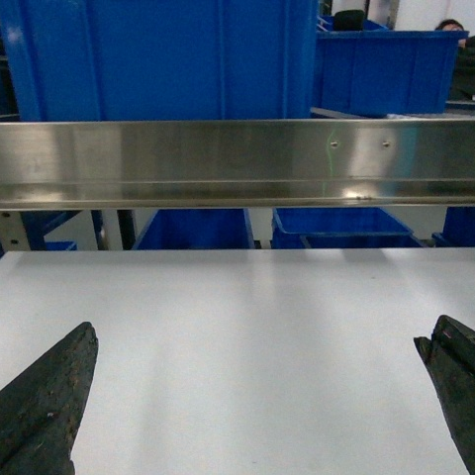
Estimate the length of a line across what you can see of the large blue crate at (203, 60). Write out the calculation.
Actual span ≈ 32.1 cm
Edges: (9, 60), (314, 60)
Span in pixels = 314 − 9 = 305 px
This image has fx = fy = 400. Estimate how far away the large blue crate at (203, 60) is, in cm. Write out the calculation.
Depth = focal length × actual span / span in pixels = 400 × 32.1 / 305 = 42.1 cm
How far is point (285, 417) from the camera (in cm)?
32.2
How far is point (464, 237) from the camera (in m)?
1.021
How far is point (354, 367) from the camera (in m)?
0.367
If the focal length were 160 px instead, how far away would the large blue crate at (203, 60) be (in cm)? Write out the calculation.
Depth = focal length × actual span / span in pixels = 160 × 32.1 / 305 = 16.8 cm
